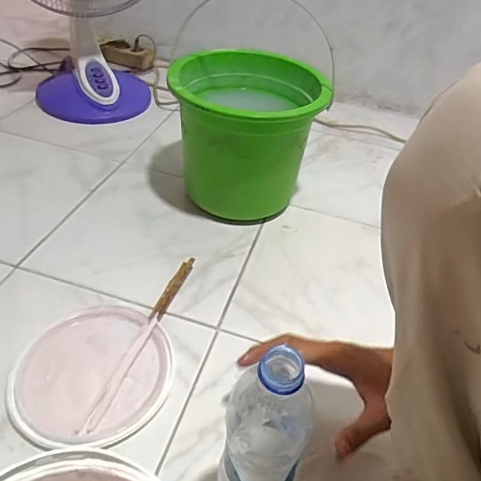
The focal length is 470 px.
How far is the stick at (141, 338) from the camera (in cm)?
58.3
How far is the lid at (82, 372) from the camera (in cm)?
54.2
